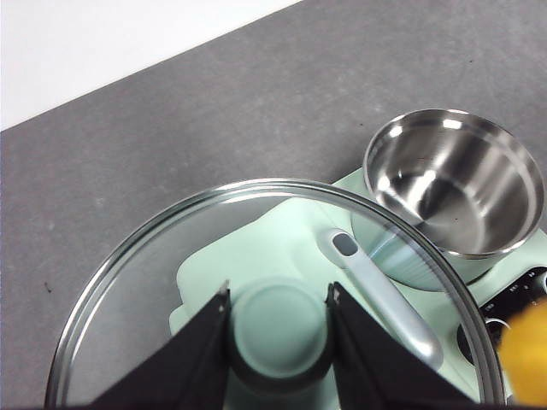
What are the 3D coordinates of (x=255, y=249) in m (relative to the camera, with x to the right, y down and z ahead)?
(-0.023, 0.043, 0.373)

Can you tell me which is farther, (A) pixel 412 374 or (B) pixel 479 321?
(B) pixel 479 321

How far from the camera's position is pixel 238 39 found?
660 millimetres

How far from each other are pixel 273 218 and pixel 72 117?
387mm

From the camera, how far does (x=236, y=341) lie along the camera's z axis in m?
0.101

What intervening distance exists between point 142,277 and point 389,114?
0.403 metres

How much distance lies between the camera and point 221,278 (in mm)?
360

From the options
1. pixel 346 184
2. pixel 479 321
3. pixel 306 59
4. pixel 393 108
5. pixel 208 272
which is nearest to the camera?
pixel 479 321

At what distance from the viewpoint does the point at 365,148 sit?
1.771 ft

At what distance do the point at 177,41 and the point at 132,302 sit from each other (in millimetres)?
424

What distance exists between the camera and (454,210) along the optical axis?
422 millimetres

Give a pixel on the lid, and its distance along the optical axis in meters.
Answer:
(155, 248), 0.165 meters

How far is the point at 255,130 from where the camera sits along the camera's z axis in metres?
0.560

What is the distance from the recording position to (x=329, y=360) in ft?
0.334

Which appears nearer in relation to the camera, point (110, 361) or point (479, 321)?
point (479, 321)

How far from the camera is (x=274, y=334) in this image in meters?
0.102

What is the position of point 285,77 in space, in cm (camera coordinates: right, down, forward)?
(0.8, -20.1, 61.2)

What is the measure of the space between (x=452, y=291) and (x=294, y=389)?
0.092 m
